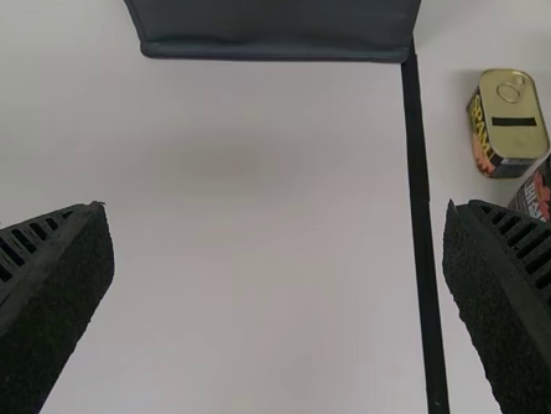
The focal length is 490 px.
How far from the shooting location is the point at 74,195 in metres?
0.49

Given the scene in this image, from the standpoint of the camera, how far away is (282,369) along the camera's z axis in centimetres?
41.6

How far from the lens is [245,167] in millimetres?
489

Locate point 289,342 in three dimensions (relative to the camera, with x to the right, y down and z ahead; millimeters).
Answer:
(12, 116, 424)

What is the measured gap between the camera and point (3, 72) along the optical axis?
0.55m

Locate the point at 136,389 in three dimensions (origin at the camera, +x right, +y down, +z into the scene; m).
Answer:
(-0.114, 0.151, 0.418)

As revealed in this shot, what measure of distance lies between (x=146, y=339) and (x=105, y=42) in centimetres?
33.6

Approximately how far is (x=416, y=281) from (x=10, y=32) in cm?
52.8

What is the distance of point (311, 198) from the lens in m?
0.47

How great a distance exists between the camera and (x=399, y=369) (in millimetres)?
410

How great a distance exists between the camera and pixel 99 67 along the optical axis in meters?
0.55

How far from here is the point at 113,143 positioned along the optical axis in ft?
1.67

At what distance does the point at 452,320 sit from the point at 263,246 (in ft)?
0.60

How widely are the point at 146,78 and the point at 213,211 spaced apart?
0.18 metres

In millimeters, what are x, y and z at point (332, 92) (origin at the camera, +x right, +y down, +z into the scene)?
(62, -123, 517)

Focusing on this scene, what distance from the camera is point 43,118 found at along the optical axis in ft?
1.73

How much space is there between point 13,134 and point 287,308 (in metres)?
0.34

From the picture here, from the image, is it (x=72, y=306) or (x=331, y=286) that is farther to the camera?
(x=331, y=286)

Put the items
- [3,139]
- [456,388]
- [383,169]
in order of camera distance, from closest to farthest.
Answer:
[456,388] < [383,169] < [3,139]

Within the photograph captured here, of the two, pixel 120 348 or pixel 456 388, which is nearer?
pixel 456 388

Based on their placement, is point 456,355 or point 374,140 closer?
point 456,355

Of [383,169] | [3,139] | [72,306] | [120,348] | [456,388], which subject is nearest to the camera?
[72,306]

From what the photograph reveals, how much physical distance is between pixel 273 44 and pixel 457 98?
0.21m
